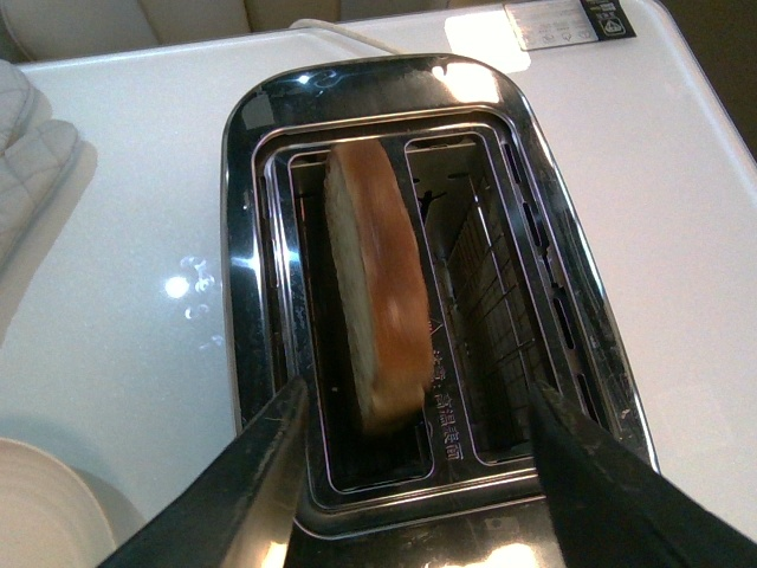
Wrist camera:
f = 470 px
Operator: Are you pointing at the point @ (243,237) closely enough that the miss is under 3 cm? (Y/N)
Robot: N.
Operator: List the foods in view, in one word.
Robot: Bread
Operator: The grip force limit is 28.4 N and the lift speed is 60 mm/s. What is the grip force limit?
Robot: The grip force limit is 28.4 N.
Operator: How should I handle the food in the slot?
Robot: Grip it gently by its sides and lift it straight up so it isn't crushed.
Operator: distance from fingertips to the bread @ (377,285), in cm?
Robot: 6.1 cm.
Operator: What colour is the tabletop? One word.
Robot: White
